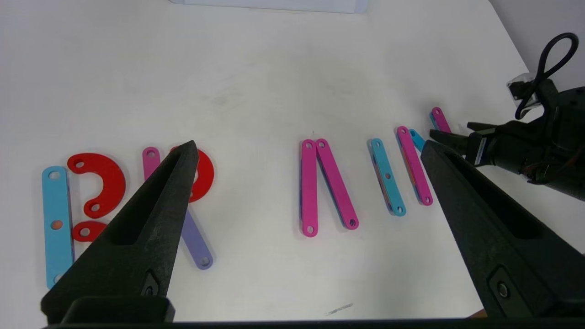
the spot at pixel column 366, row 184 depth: 42 cm
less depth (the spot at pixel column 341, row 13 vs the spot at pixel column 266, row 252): the spot at pixel column 266, row 252
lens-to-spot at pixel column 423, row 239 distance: 42 cm
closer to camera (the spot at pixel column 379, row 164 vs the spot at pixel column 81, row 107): the spot at pixel column 81, row 107
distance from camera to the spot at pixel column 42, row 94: 32 cm
